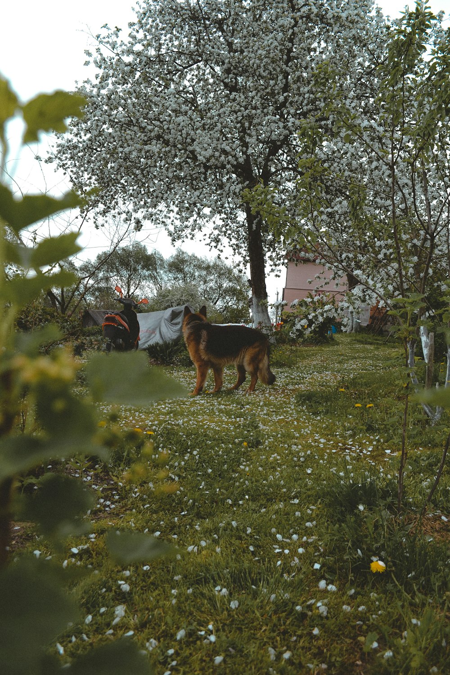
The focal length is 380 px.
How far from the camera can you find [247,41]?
11172 millimetres

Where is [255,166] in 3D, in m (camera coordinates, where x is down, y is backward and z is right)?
(-5.62, -12.38, 1.00)

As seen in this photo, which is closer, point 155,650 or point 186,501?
point 155,650

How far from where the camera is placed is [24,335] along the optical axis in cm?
37

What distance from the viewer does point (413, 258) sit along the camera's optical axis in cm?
393

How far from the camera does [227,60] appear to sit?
11.0 m

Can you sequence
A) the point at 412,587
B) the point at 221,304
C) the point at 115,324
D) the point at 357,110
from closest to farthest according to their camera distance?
the point at 412,587
the point at 357,110
the point at 115,324
the point at 221,304

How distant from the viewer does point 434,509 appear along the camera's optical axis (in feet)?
8.87

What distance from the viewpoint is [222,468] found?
3.63 meters

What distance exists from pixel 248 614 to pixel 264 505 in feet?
3.69

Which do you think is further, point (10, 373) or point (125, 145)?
point (125, 145)

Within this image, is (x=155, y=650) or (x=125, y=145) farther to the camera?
(x=125, y=145)

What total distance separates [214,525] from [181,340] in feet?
36.7

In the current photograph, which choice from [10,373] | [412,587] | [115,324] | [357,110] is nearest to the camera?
[10,373]

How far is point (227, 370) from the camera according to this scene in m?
10.6

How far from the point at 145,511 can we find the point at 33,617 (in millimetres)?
2773

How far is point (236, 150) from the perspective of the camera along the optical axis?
11250mm

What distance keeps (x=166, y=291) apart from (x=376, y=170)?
2671 cm

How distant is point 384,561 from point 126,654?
2228mm

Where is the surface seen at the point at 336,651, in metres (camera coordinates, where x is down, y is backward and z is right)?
(1.35, -1.62, 0.48)

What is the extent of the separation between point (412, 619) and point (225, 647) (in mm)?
841

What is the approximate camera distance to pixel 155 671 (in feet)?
4.94

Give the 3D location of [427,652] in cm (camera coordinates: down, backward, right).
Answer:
(128, -153, 82)
